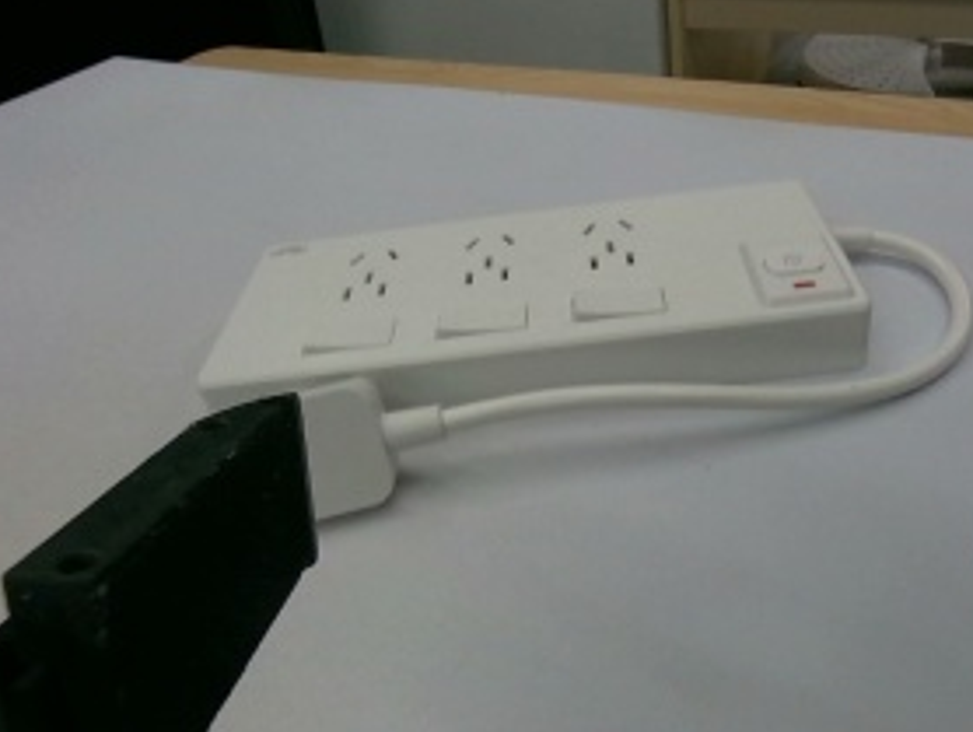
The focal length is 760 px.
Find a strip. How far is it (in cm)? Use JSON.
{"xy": [544, 295], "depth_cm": 25.2}
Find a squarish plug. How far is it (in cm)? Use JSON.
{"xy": [351, 453], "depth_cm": 21.1}
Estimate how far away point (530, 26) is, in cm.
159.8
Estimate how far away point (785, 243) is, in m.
0.258
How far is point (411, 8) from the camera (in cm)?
170.7
